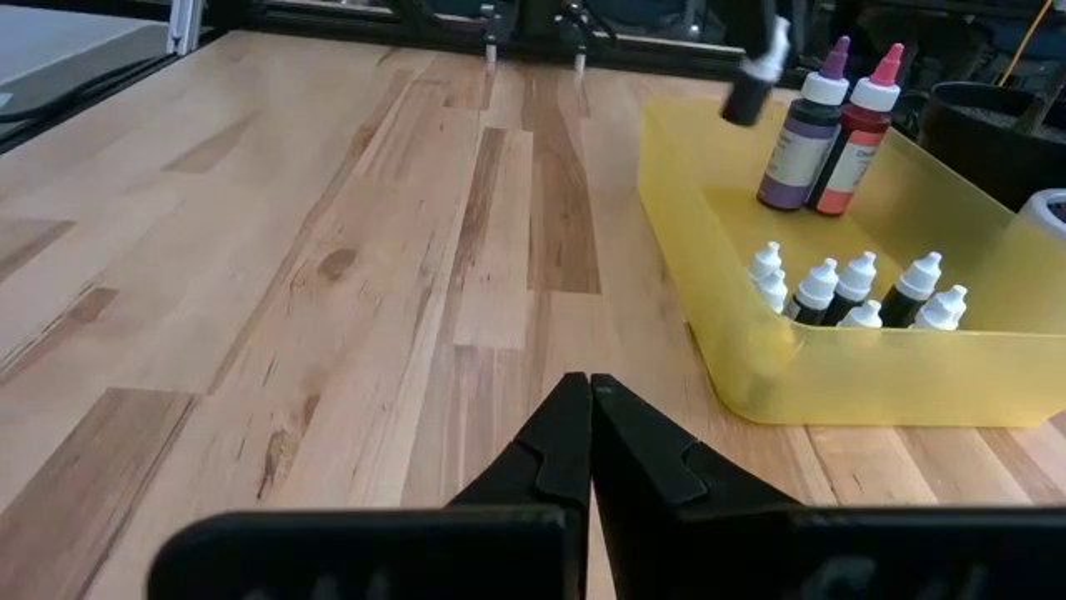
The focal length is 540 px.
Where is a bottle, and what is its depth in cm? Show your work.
Position in the image: (811, 122)
Edge pixels: (788, 114), (837, 132)
Size in pixels = sqrt((837 - 788)**2 + (132 - 114)**2) = 52 px
Actual size ~ 3.7 cm
Depth = focal length * actual size / size in pixels = 540 * 3.7 / 52 = 38.4 cm
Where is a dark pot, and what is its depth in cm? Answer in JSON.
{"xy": [1008, 160], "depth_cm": 31.6}
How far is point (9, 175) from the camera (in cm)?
35.0
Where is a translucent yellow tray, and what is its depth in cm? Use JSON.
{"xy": [797, 374], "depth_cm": 22.6}
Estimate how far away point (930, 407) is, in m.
0.246
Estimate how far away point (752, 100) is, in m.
0.257
